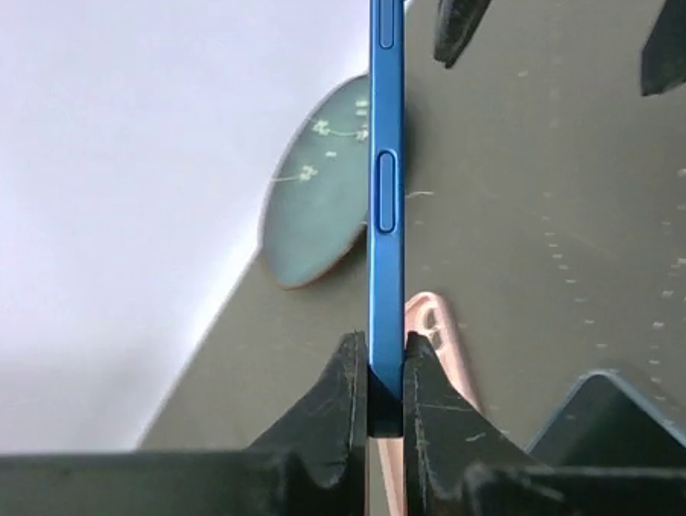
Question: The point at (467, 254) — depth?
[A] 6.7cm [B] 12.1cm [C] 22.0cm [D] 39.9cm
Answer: [D] 39.9cm

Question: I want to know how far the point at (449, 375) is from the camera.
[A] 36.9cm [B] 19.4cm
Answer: [A] 36.9cm

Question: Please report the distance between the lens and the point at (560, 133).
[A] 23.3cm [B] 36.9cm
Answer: [B] 36.9cm

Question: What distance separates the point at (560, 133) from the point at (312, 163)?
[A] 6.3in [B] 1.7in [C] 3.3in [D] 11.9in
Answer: [D] 11.9in

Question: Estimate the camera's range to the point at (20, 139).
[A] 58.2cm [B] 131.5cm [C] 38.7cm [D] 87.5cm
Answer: [A] 58.2cm

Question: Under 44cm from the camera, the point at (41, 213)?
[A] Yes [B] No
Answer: [B] No

